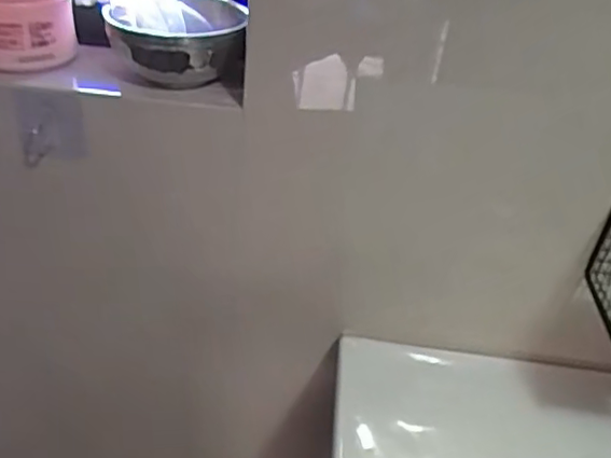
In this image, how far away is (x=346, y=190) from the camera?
0.70 meters

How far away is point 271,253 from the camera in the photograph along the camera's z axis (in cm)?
76.0

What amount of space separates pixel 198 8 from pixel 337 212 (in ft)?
0.83

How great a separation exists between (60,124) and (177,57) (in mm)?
129

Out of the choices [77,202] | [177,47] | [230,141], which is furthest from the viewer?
[77,202]

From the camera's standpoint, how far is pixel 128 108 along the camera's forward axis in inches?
24.11

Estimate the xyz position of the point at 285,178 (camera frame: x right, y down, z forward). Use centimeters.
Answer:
(-2.2, -5.2, 68.5)

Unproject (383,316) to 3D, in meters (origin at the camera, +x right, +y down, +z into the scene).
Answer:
(0.082, 0.094, 0.730)

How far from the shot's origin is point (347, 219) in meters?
0.73

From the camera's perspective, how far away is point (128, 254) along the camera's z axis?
77.6 centimetres

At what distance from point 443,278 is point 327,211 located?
0.14 metres

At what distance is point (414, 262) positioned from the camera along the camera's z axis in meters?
0.72

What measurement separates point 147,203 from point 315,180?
0.18 meters

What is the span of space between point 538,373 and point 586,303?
86 mm

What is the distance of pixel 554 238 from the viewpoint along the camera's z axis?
0.66 m

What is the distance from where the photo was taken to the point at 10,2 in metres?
0.59

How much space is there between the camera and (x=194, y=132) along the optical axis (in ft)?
2.05

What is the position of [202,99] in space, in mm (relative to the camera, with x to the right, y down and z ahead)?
(-96, -120, 616)

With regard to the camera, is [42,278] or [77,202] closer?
[77,202]

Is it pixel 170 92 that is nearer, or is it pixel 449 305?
pixel 170 92

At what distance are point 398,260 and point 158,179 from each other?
10.59 inches

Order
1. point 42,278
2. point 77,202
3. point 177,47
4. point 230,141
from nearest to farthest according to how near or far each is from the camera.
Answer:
1. point 177,47
2. point 230,141
3. point 77,202
4. point 42,278

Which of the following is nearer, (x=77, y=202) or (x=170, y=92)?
(x=170, y=92)
